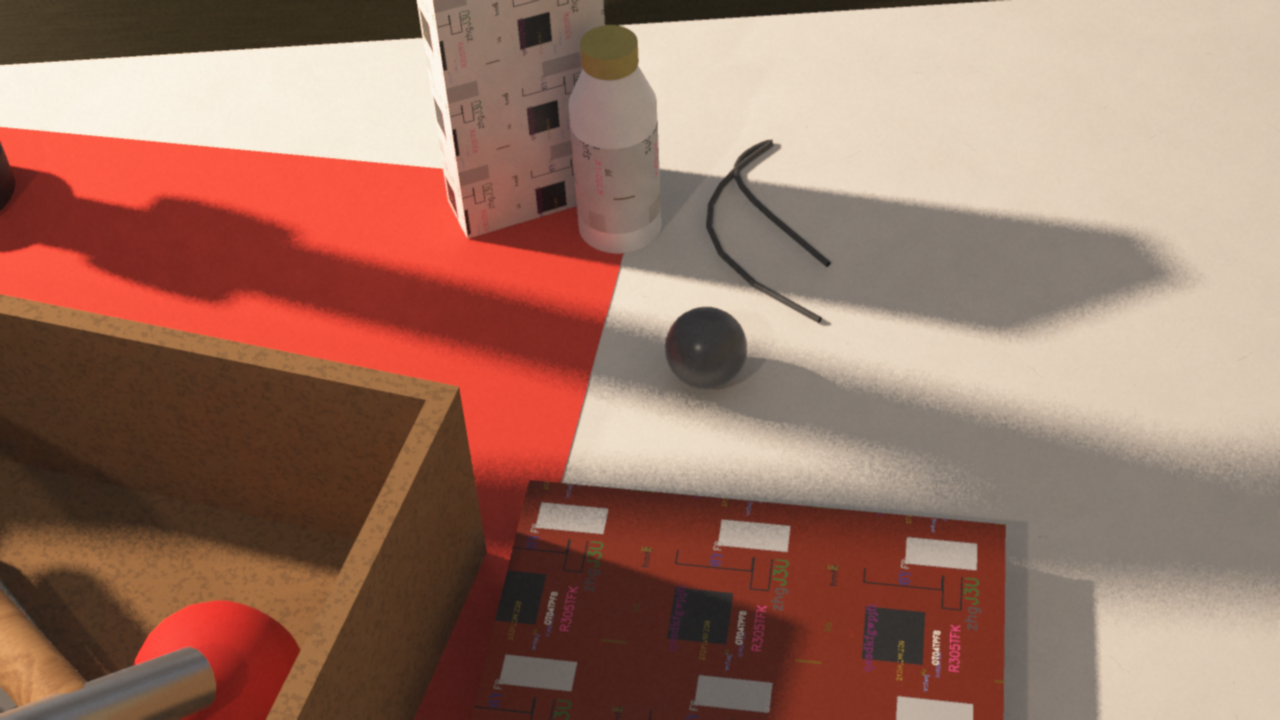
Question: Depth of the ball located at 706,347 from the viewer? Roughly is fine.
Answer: Roughly 895 mm from the viewpoint.

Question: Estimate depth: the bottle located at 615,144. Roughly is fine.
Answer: Around 939 mm.

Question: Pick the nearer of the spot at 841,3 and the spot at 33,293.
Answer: Should be the spot at 33,293.

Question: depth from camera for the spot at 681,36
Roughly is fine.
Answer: Close to 1133 mm.

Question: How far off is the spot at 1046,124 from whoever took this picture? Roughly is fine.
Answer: Approximately 1061 mm.

